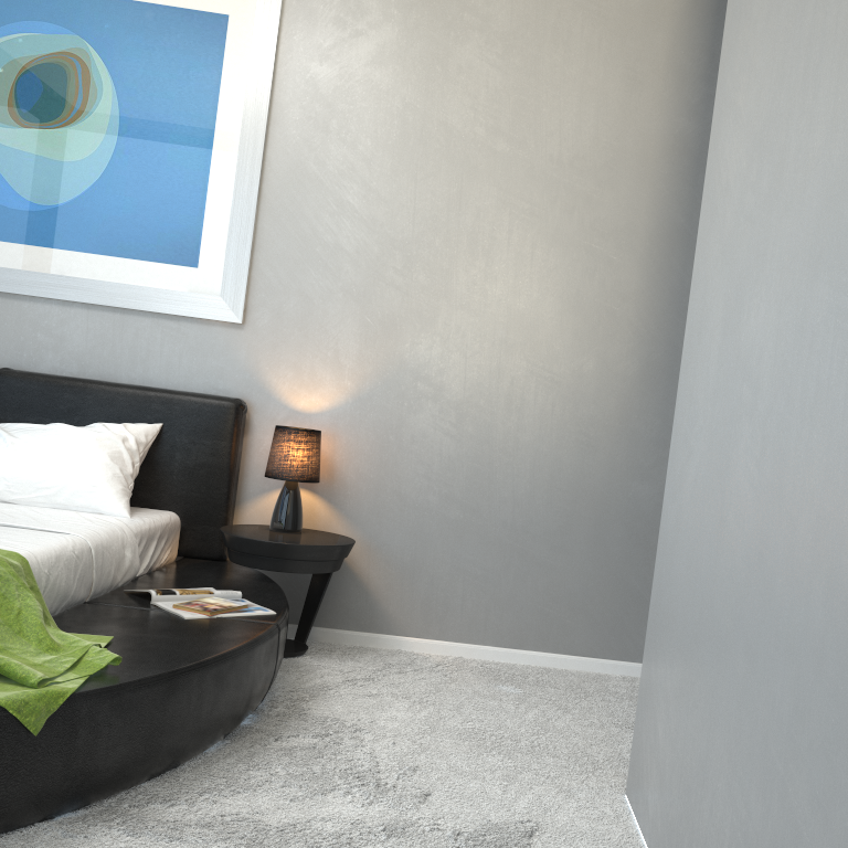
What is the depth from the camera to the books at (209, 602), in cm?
303.1
